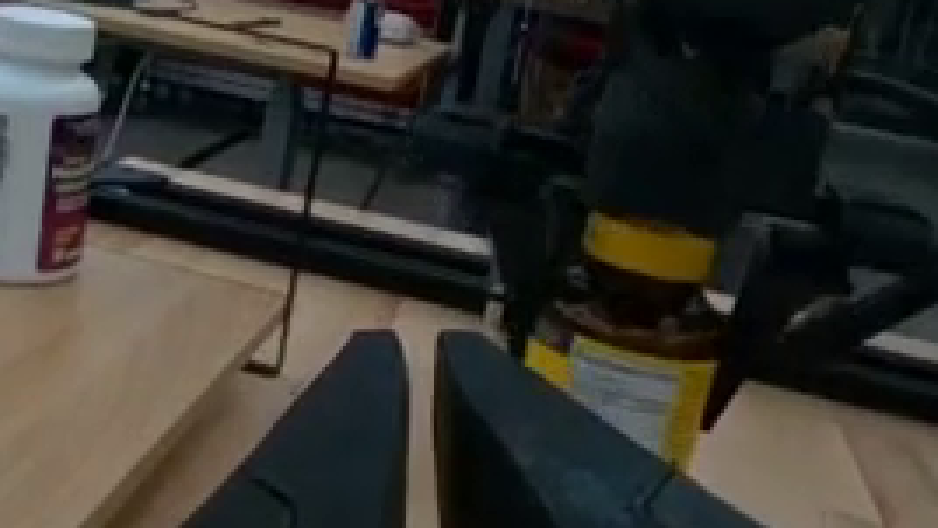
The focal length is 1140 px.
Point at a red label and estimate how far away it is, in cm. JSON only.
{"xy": [78, 127], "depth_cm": 54.4}
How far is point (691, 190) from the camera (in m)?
0.357
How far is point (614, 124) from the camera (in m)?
0.363
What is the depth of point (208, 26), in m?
2.530
